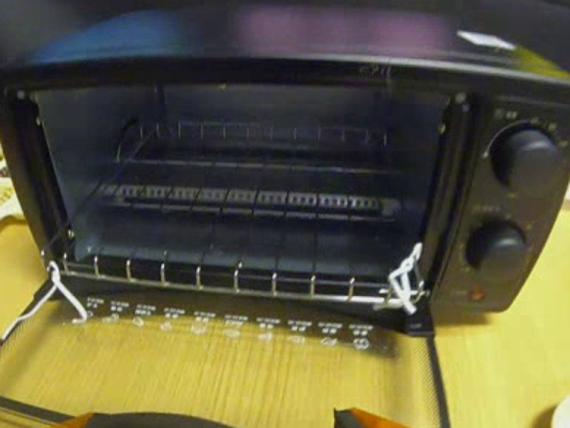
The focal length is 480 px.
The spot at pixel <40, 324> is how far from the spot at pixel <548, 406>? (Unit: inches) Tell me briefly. Just about 13.9 inches.
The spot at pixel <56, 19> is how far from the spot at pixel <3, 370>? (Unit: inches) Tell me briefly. Just about 27.1 inches.
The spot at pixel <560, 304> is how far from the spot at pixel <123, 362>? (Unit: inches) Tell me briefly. Just about 13.1 inches.
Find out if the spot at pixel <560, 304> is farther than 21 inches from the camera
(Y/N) N
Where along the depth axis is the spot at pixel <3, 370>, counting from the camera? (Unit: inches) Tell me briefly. I'd estimate 10.2 inches.
